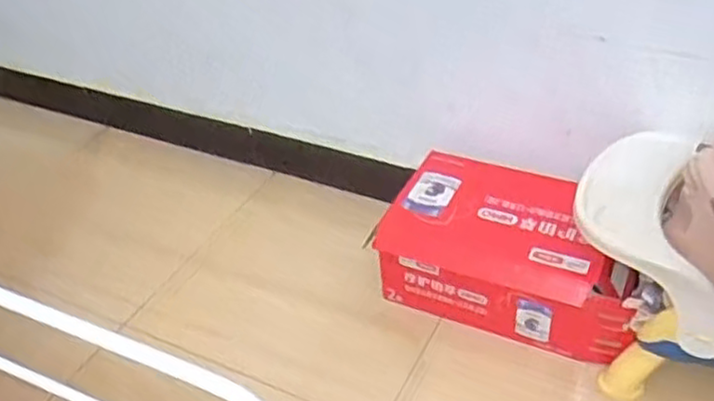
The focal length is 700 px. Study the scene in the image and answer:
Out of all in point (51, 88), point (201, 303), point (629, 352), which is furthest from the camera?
point (51, 88)

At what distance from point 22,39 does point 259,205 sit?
3.240ft

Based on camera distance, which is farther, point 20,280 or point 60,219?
point 60,219

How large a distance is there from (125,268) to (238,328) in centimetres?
36.3

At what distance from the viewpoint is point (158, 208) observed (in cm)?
178.2

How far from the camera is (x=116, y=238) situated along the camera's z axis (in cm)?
169.1

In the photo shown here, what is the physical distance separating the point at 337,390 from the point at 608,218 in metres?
0.564

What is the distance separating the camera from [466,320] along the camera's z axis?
1.358m

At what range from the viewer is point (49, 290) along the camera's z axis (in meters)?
1.535

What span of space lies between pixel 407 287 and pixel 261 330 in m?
0.298

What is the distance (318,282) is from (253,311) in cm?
14.7

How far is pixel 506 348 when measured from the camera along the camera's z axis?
1312 mm

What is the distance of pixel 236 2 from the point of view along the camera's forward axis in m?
1.924

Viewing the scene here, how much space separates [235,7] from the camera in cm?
193.7

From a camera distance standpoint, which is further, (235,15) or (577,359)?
(235,15)

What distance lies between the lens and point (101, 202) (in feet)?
6.007

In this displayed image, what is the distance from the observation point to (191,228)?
1692 millimetres

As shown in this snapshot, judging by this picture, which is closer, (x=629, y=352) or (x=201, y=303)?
(x=629, y=352)

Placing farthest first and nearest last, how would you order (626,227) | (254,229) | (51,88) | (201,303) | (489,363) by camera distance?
(51,88) → (254,229) → (201,303) → (489,363) → (626,227)

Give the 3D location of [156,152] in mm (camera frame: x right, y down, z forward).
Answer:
(-564, -137, 1997)

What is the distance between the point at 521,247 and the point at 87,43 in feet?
4.891

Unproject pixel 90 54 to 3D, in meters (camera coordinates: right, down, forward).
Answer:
(-0.804, -0.442, 2.139)

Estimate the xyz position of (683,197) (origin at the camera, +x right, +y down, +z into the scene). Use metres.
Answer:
(0.479, -0.004, 1.025)
